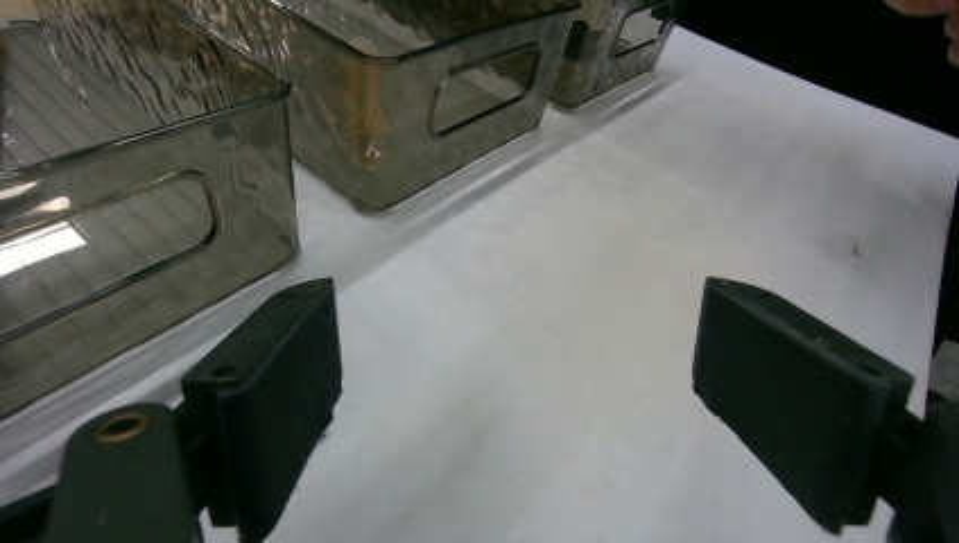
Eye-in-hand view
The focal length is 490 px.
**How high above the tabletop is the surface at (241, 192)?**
approx. 1.8 in

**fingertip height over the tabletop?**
approx. 2.9 in

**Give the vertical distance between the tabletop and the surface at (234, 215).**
approx. 1.5 in

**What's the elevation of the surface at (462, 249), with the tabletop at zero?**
approx. 0.0 in

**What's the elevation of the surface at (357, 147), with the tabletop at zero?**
approx. 1.4 in

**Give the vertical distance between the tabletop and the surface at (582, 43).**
approx. 1.9 in

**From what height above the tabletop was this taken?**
approx. 6.2 in

